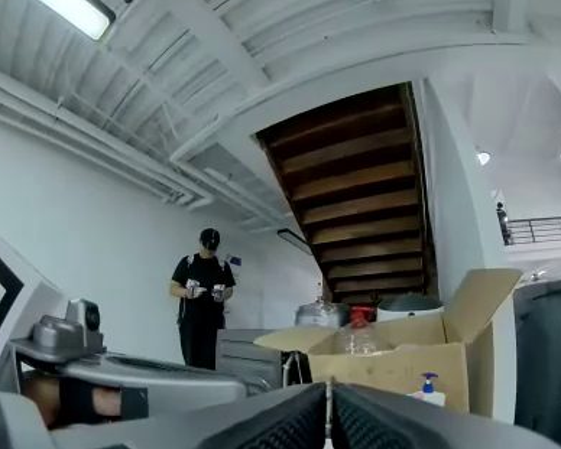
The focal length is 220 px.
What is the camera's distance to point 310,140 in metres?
1.838

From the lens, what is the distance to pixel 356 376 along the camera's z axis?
539mm

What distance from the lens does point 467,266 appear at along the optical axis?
2.771 feet

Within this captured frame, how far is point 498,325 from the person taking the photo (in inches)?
19.05

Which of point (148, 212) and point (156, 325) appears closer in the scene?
point (156, 325)

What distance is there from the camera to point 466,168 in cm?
79.2

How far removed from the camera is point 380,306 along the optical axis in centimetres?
138.8

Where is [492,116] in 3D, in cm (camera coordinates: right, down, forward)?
(202.1, -125.4, 153.5)

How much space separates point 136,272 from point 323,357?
2.147 meters

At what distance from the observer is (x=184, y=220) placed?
2.636 m

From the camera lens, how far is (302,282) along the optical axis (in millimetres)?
3347

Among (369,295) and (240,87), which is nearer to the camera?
(240,87)

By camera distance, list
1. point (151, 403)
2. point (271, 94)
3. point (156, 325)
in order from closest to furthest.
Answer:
1. point (151, 403)
2. point (271, 94)
3. point (156, 325)

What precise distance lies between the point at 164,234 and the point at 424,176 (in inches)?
110.01

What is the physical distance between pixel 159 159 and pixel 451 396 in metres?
2.875

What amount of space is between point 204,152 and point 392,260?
7.448ft

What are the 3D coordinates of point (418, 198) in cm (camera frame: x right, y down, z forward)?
(118.6, -27.4, 169.5)

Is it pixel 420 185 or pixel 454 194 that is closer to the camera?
pixel 454 194

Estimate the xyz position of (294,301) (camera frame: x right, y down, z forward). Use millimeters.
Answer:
(187, 1193, 3306)

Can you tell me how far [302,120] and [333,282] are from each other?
72.92 inches

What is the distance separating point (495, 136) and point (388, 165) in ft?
4.986

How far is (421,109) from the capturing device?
158.5 centimetres

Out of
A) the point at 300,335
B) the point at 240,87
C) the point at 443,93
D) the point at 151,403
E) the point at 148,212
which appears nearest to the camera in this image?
the point at 151,403
